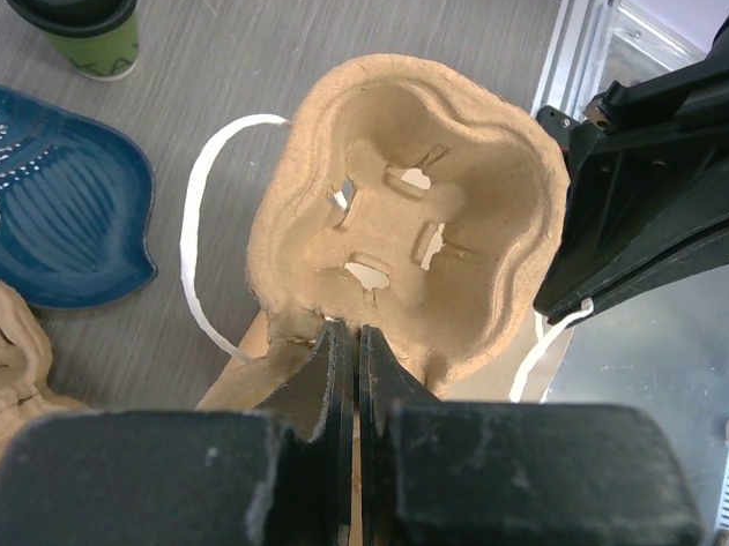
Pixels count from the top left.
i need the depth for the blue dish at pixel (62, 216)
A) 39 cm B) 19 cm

A) 39 cm

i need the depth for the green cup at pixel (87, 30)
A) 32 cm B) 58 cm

A) 32 cm

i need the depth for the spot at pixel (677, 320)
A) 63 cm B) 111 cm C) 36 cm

A) 63 cm

